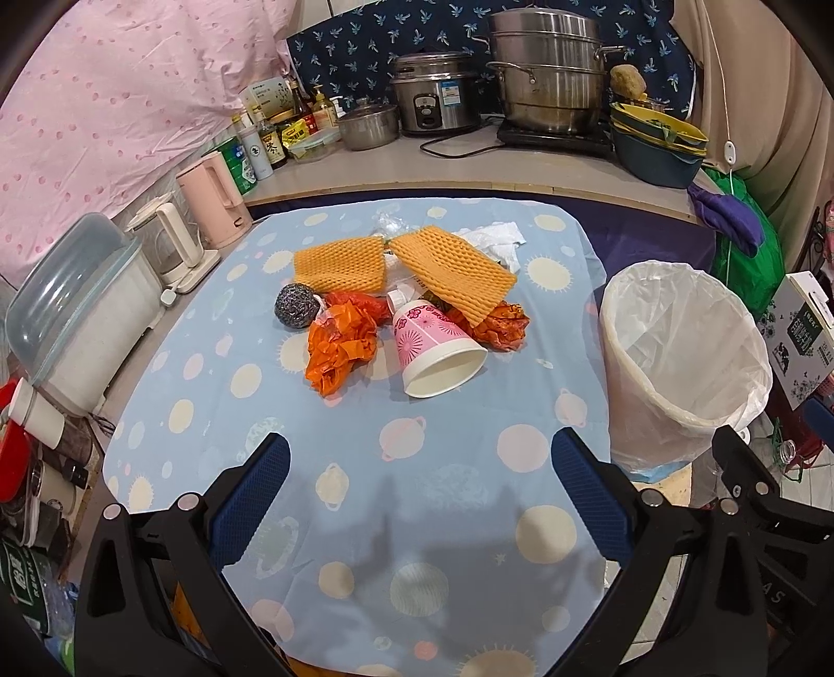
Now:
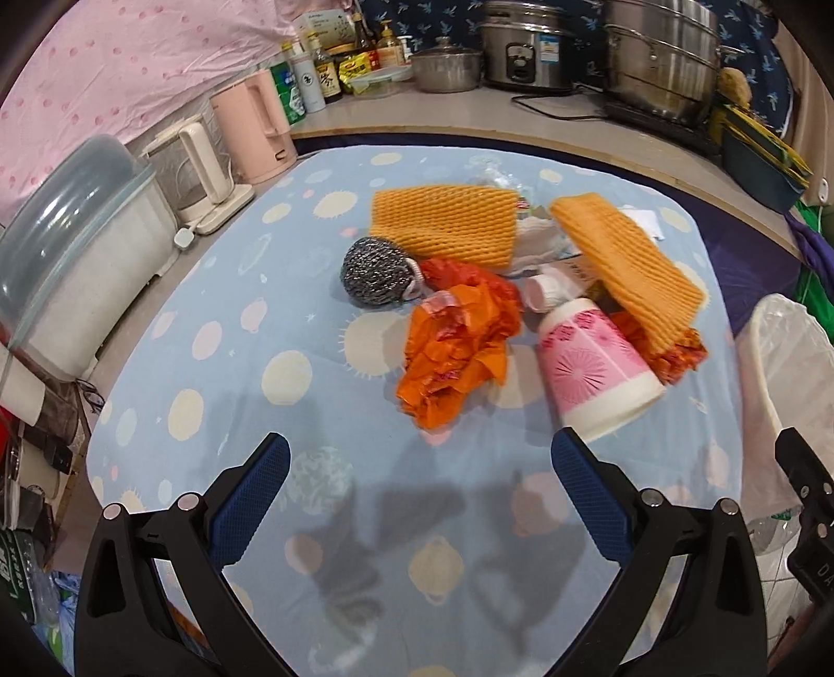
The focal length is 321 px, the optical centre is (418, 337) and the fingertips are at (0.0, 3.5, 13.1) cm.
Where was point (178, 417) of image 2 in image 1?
[175, 419]
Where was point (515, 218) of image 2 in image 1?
[382, 255]
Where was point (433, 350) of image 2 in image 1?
[323, 346]
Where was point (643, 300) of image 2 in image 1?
[455, 291]
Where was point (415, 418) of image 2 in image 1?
[319, 391]
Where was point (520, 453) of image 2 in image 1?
[386, 406]
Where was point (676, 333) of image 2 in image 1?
[487, 309]
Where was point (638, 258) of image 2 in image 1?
[458, 263]
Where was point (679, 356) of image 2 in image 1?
[501, 326]
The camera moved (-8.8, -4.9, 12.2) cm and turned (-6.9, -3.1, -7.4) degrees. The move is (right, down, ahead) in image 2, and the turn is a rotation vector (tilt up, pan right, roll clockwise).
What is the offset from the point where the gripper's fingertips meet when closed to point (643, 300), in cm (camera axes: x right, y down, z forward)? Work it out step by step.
Match in image 1: (455, 291)
Lens distortion: too large to triangulate
Estimated depth ~ 17.1 cm
Right of the camera ~ 14.7 cm
Down from the camera ~ -2.5 cm
Offset = (right, down, depth) - fingertips = (14.7, -2.5, 17.1) - (0.0, 3.5, 13.1) = (14.7, -6.0, 4.0) cm
Would the fingertips close on that exact spot? no
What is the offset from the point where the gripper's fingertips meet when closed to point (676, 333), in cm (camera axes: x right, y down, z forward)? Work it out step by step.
Match in image 1: (487, 309)
Lens distortion: too large to triangulate
Estimated depth ~ 16.4 cm
Right of the camera ~ 17.4 cm
Down from the camera ~ -0.3 cm
Offset = (right, down, depth) - fingertips = (17.4, -0.3, 16.4) - (0.0, 3.5, 13.1) = (17.4, -3.8, 3.3) cm
Would the fingertips close on that exact spot? no
